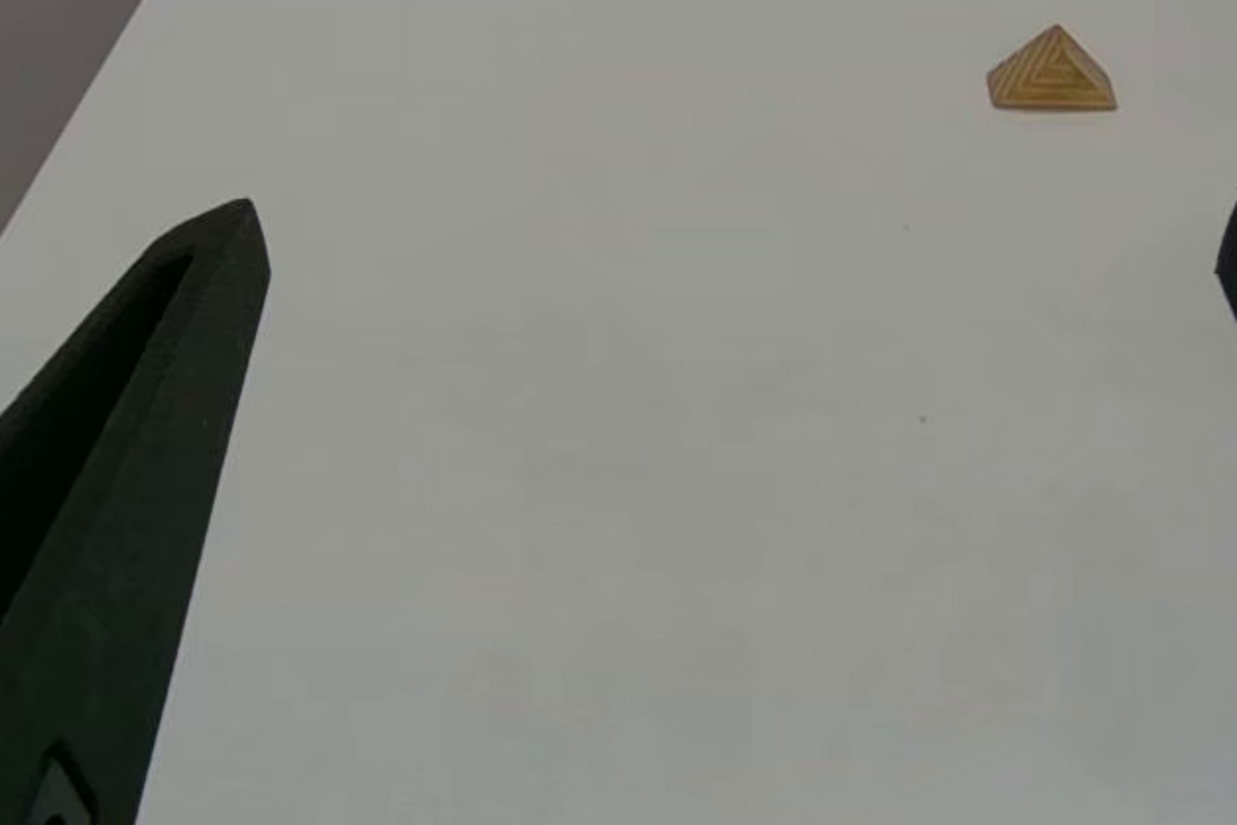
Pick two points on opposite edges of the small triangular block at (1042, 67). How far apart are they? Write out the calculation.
True size ~ 4.0 cm
Opposite edges: (995, 67), (1100, 67)
Size in the image = 1100 - 995 = 105 px
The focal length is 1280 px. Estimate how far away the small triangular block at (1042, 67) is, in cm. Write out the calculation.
Distance = focal length * true size / size in the image = 1280 * 4.0 / 105 = 48.8 cm
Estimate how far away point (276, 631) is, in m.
0.33
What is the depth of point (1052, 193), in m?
0.46
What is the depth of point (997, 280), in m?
0.42
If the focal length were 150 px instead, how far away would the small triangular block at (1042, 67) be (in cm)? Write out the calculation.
Distance = focal length * true size / size in the image = 150 * 4.0 / 105 = 5.7 cm
